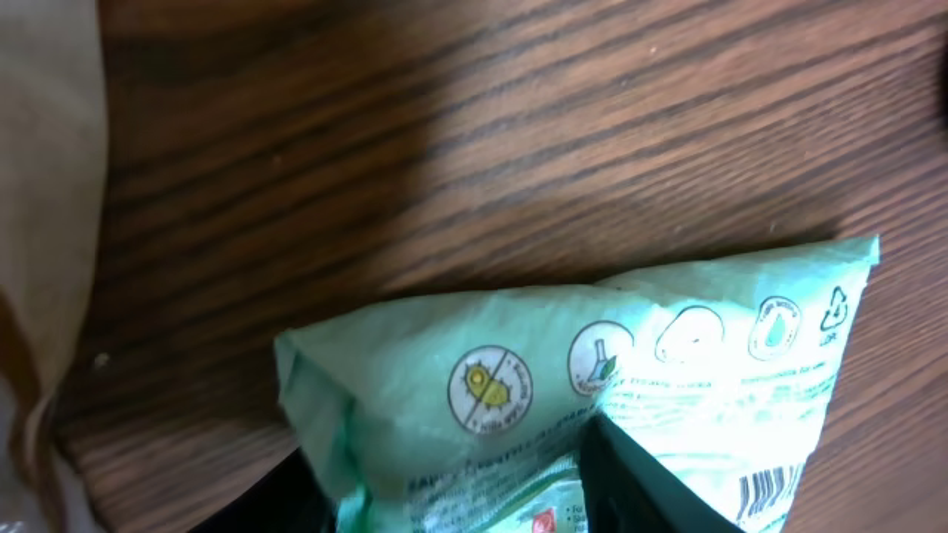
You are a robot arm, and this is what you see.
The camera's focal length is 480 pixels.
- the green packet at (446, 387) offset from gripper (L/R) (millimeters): 3 left
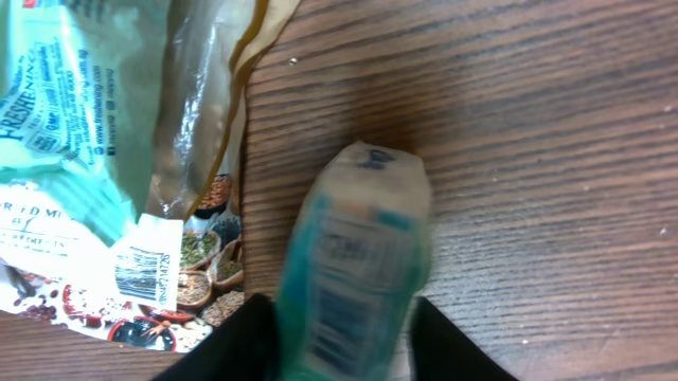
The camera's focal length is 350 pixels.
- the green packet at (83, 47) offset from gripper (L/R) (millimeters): 46 left
